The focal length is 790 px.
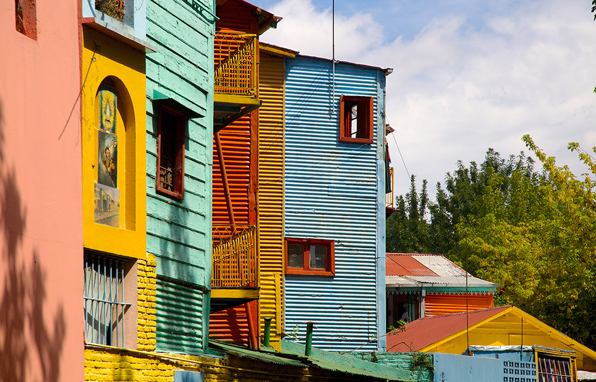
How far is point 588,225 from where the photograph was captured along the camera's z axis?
2817 cm

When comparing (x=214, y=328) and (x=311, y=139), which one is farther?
(x=311, y=139)

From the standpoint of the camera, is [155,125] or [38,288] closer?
[38,288]

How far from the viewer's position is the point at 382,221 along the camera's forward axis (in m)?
22.7

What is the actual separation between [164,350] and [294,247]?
1071 centimetres

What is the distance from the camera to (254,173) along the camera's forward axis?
57.7 ft

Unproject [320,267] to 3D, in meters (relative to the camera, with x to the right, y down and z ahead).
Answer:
(0.65, 2.16, 22.25)

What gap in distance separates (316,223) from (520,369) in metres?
6.65

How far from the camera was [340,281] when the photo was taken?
22.2 metres

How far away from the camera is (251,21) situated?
61.3 feet

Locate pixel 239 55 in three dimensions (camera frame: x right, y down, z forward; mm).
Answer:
(-1158, -2690, 15758)

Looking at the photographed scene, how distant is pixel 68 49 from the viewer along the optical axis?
30.2 feet

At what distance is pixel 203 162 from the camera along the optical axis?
13.2 m

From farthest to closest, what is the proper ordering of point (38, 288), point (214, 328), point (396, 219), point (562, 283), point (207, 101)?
point (396, 219) → point (562, 283) → point (214, 328) → point (207, 101) → point (38, 288)

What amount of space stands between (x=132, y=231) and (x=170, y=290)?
5.04 feet

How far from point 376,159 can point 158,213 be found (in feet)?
39.7

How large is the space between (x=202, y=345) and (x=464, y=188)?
49855 mm

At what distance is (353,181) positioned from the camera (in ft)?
73.9

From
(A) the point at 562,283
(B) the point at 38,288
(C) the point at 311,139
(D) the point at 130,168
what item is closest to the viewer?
(B) the point at 38,288

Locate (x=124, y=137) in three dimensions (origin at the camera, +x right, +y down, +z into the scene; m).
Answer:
(-2.38, -0.73, 10.88)

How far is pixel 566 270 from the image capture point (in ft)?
97.0

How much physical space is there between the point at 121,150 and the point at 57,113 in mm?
1999

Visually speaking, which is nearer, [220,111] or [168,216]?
[168,216]
